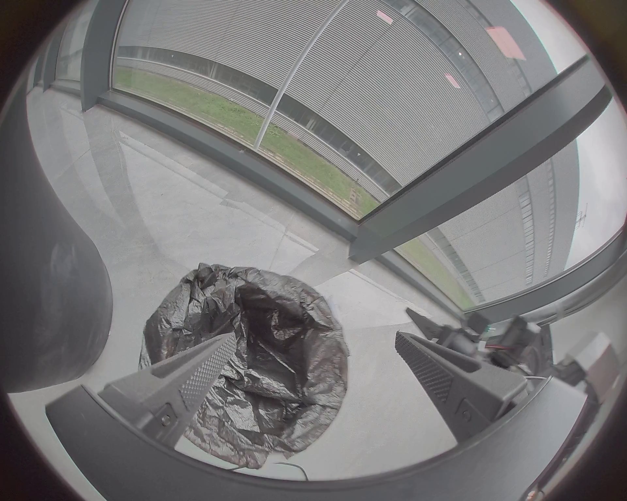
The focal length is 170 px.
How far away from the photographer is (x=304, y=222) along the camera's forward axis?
2.293 feet

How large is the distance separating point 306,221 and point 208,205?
38.2cm

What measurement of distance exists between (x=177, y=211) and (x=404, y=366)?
113.4 centimetres

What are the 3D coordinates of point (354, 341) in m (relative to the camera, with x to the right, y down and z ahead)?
(0.154, 0.343, 0.585)

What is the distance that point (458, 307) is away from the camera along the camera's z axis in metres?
1.290

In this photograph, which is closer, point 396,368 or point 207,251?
point 207,251

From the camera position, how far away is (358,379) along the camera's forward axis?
20.53 inches

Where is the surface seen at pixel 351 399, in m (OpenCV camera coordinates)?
(0.132, 0.519, 0.468)

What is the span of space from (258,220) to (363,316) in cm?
56.5

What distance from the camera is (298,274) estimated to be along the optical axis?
1.912ft

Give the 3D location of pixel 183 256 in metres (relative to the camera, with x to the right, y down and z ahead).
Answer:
(-0.360, 0.013, 0.396)

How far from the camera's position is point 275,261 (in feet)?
1.814

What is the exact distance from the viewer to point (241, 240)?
51.6 cm

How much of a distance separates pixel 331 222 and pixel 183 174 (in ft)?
2.073

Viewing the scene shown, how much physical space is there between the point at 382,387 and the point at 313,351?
614 millimetres

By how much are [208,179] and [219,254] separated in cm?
30.5

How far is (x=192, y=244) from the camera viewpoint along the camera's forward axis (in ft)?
1.394

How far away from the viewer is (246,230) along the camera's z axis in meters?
0.540

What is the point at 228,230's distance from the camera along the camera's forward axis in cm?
50.5

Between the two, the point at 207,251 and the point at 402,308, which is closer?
the point at 207,251
